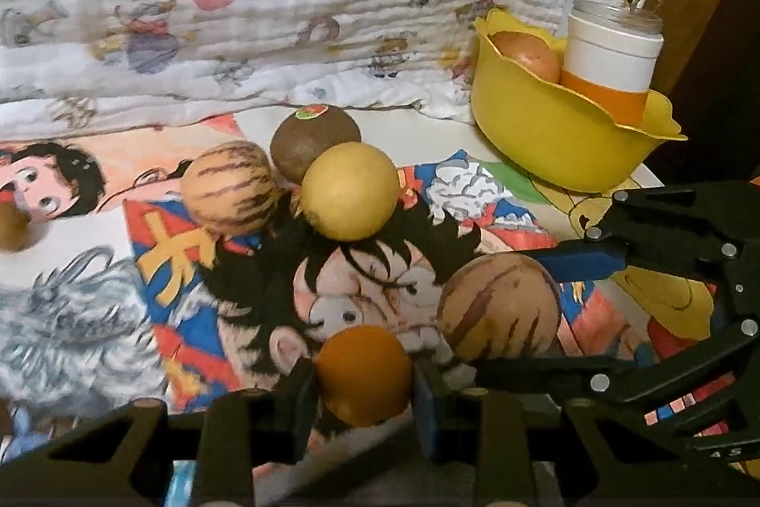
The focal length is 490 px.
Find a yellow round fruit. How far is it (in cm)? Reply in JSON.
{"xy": [349, 190], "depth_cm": 26.3}
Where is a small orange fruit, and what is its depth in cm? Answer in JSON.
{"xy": [362, 374], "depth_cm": 15.5}
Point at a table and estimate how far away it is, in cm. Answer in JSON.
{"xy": [441, 130], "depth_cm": 43.1}
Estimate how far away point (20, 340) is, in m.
0.186
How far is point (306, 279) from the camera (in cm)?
26.6
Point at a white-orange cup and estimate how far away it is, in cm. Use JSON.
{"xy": [610, 59], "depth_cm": 32.3}
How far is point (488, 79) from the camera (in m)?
0.383
